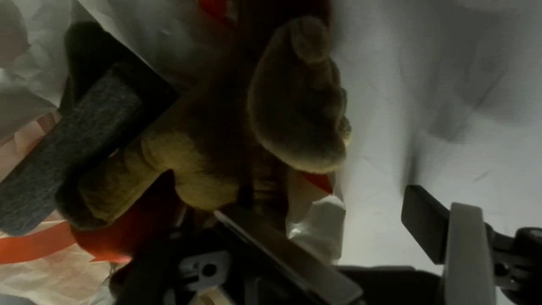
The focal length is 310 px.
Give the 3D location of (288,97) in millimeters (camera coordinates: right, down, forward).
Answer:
(6, -21, 116)

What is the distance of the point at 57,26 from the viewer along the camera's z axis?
0.214 metres

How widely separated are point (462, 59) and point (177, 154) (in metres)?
0.138

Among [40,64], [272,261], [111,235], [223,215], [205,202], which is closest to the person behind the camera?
[272,261]

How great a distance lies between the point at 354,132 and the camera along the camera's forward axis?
17.3 cm

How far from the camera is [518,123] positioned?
141mm

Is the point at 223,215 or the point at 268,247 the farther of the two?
the point at 223,215

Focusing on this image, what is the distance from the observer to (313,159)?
0.114m

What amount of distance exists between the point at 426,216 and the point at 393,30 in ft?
0.295

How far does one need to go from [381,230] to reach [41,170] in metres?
0.193

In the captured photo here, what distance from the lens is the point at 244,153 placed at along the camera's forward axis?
0.143 meters

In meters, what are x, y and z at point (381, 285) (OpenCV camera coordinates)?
(0.031, 0.037, 0.088)

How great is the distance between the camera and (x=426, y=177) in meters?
0.162

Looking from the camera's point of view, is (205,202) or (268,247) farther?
(205,202)

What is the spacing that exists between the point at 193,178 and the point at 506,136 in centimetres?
14.7

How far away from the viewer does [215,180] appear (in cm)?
14.5

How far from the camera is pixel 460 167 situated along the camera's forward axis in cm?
15.4
